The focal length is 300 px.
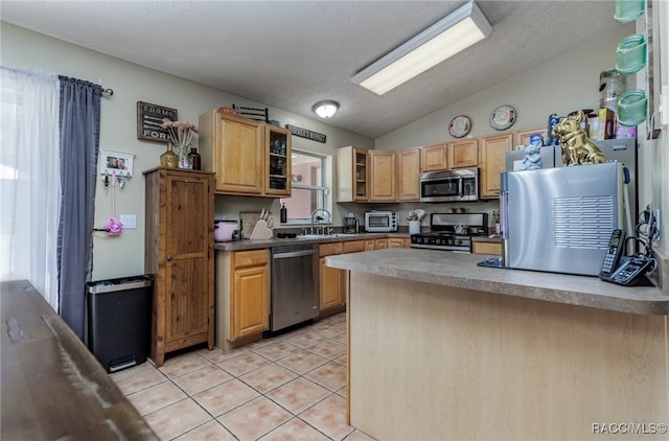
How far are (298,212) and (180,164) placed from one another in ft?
5.81

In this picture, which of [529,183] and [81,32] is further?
[81,32]

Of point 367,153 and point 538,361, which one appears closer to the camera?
point 538,361

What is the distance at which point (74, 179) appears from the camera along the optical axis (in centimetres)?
230

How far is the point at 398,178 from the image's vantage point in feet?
15.5

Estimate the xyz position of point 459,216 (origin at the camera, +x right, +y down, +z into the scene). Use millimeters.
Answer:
(1788, -52, 4324)

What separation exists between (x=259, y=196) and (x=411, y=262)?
2.30 metres

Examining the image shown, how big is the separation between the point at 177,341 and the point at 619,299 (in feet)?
9.16

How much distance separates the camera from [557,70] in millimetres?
3641

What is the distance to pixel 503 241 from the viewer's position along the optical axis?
132 centimetres

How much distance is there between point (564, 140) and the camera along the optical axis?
1.26 meters

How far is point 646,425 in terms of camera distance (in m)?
0.96

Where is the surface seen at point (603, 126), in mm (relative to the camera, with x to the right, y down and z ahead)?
(1654, -575, 1856)

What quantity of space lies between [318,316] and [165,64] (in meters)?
2.93

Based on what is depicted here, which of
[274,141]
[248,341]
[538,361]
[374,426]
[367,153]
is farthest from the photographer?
[367,153]

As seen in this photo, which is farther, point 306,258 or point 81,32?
point 306,258

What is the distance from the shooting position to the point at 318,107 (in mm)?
3830

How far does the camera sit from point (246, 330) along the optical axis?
2.77 meters

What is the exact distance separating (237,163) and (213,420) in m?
2.17

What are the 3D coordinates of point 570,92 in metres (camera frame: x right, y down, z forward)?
(2.77, -1.51, 3.56)

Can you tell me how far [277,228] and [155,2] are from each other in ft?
7.94

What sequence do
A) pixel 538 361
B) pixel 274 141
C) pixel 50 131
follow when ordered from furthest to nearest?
pixel 274 141 > pixel 50 131 > pixel 538 361

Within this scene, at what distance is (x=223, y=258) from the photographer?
109 inches
